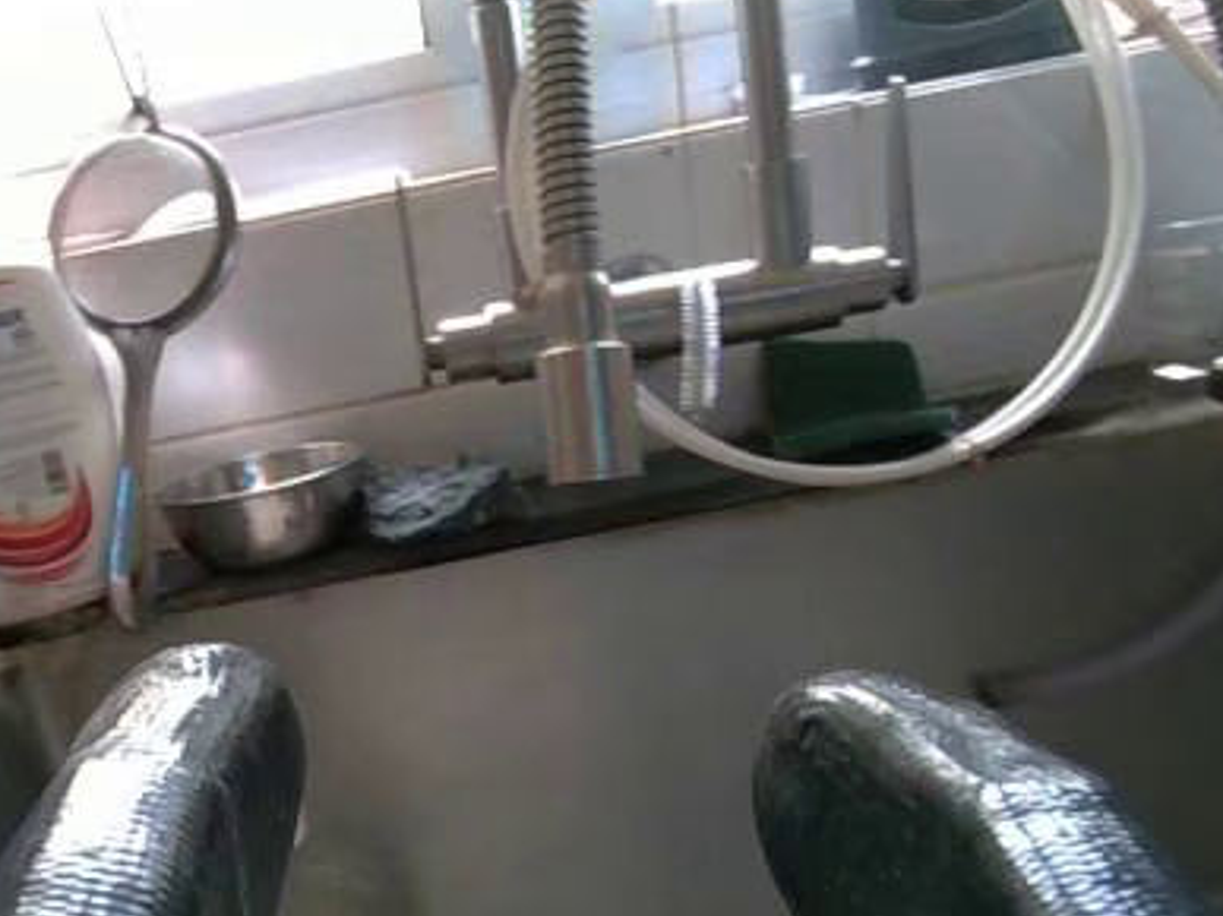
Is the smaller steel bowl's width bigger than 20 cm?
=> no
